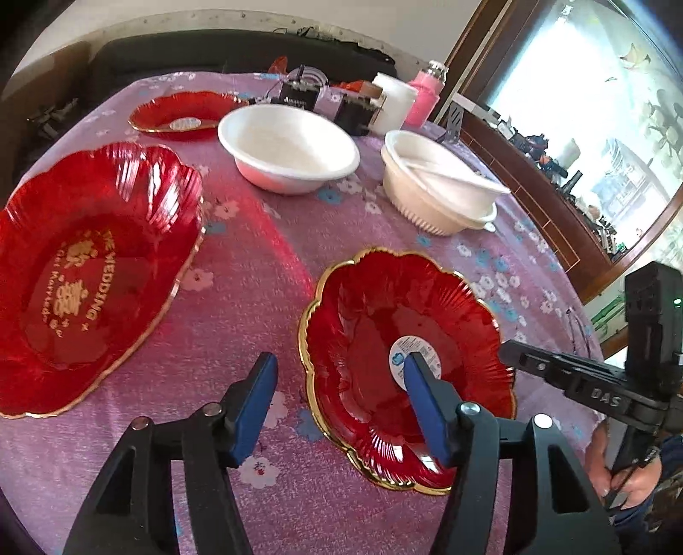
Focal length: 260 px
**Question:** quick q: point (536, 329) under 410 millimetres from the cam? (Y/N)
**Answer:** Y

**Question:** Which lies at the greater depth: point (344, 353) or point (148, 143)?
**Answer:** Point (148, 143) is further away.

**Question:** i need the depth for point (270, 106)
In mm, please. No need to be exact.
**Answer:** 220 millimetres from the camera.

**Question:** whats closer to the camera point (413, 189) or point (174, 317)
**Answer:** Should be point (174, 317).

**Question:** Say the depth of point (559, 366). In mm, please. No need to be exact.
**Answer:** That's 124 millimetres.

